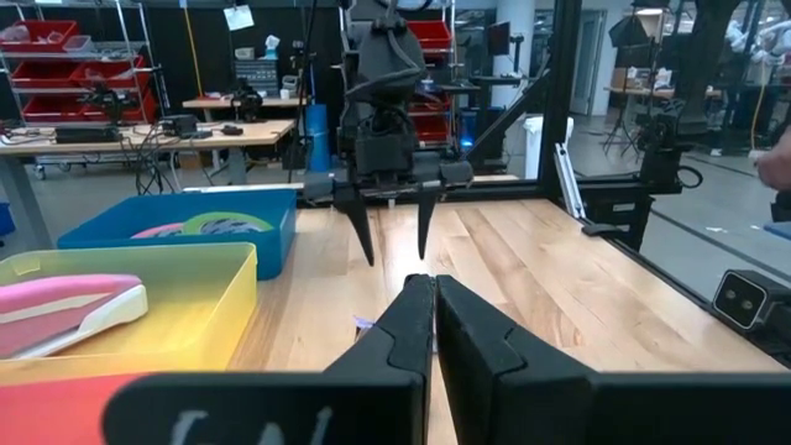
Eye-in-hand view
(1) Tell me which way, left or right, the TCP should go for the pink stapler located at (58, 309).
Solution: left
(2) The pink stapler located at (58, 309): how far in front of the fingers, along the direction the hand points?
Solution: 21.3 cm
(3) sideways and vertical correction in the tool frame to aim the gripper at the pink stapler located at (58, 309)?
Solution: left 31.8 cm and down 13.7 cm
